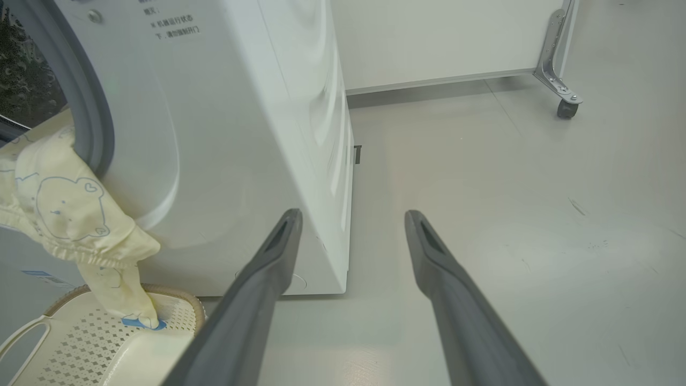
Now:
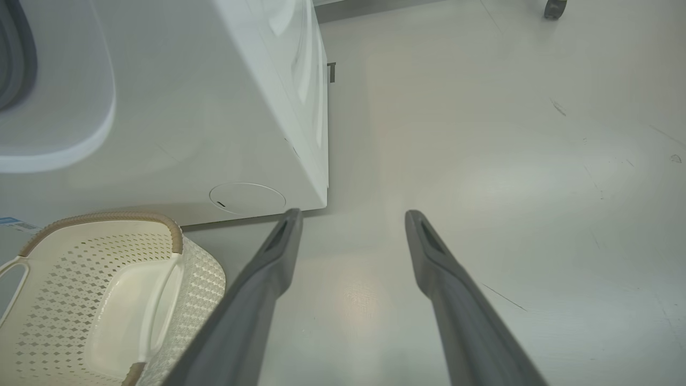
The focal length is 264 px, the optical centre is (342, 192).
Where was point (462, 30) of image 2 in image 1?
[479, 125]
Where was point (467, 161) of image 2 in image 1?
[488, 254]
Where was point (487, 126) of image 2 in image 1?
[507, 219]
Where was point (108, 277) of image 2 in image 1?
[120, 342]
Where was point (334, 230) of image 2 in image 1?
[351, 317]
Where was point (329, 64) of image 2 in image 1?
[355, 146]
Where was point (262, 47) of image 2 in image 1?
[303, 154]
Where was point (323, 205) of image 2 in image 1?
[342, 290]
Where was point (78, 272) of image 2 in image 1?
[93, 335]
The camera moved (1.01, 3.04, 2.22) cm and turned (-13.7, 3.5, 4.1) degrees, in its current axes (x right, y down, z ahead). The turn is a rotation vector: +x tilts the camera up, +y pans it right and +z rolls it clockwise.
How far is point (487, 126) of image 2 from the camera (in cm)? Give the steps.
Same point in image 1: (507, 219)
Lens distortion: small
Without the rotation = (507, 219) rotated by (13.7, -3.5, -4.1) degrees = (486, 145)
Shift in y = 145 - 126 = 19 px
Pixels from centre = 145 - 192 = -47 px
Depth = (focal length * move down - pixels from centre * move ahead) / shift = (264 * 3.04 - (-47) * 2.22) / 19 = (802.56 - (-104.34)) / 19 = 906.9 / 19 = 47.7 cm
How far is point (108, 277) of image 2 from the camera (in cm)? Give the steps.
Same point in image 1: (120, 342)
Lens distortion: too large to triangulate
Depth ~ 42.6 cm
